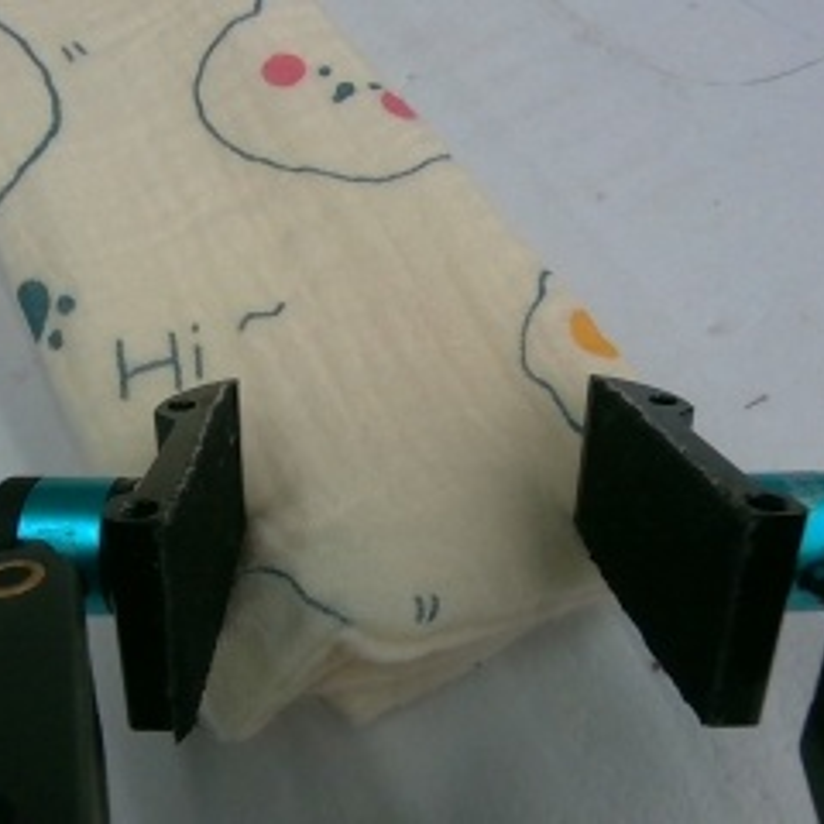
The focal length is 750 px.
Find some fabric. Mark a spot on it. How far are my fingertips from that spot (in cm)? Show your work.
Where the fingertips would meet: at (394, 454), depth ≈ 11.2 cm
Fabric: at (248, 231), depth ≈ 12.7 cm
Forward = object depth - fingertip depth = 12.7 - 11.2 = 1.5 cm
Right of the fingertips ≈ -2.3 cm
Down from the fingertips ≈ -3.7 cm
Straight-line distance = √(forward² + right² + down²) = √(1.5² + (-2.3)² + (-3.7)²) = 4.6 cm
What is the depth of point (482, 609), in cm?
8.9
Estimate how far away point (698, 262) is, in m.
0.135
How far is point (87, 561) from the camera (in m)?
0.073
